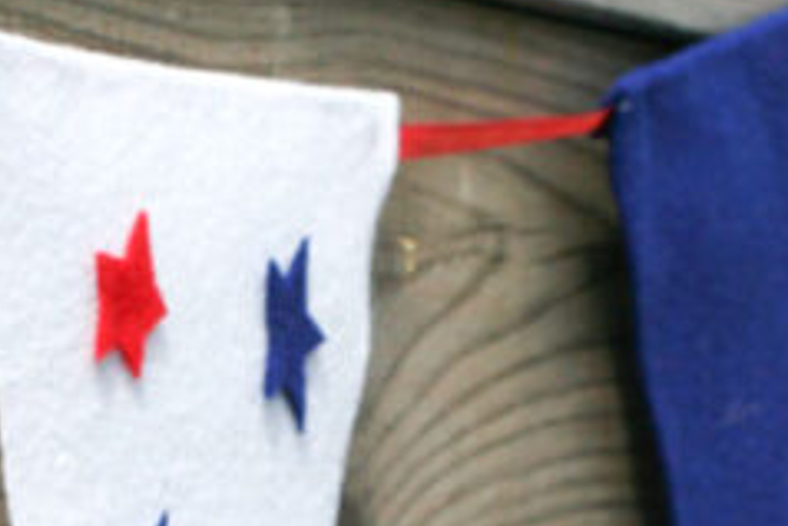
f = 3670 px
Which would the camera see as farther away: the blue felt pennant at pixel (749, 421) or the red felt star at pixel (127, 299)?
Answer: blue felt pennant
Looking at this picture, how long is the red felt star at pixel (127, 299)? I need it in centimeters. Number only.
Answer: 3.5
